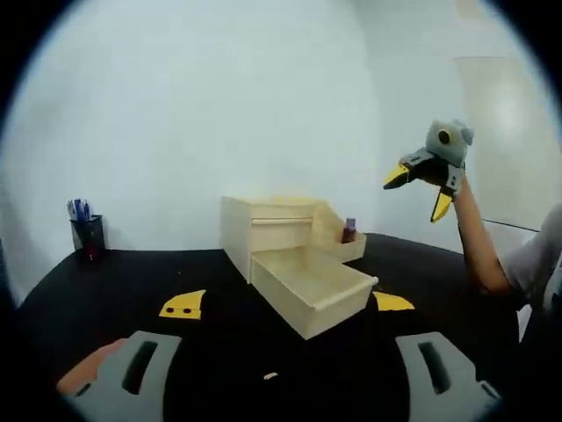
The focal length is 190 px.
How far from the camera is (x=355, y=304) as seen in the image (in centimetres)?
22.2

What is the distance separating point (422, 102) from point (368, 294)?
887mm

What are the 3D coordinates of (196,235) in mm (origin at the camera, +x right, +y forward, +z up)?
(-234, 449, -64)

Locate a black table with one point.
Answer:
(105,290)

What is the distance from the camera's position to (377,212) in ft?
2.81

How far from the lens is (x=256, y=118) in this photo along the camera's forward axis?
0.49 meters

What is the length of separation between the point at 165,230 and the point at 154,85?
1.298ft

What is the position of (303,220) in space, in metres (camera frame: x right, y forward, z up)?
(0.036, 0.357, -0.018)

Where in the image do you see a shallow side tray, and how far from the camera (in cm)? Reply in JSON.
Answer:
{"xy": [355, 251], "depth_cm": 46.7}

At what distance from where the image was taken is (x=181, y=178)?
16.18 inches

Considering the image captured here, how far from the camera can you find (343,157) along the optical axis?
0.69 meters

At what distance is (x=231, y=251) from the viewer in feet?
1.33

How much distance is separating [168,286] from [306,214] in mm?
290

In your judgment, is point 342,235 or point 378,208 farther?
point 378,208

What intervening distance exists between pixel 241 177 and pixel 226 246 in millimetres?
191

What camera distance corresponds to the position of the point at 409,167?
238mm

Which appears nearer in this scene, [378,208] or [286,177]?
[286,177]

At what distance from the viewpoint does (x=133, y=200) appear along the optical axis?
34.9 cm

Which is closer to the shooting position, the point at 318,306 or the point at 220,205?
the point at 318,306
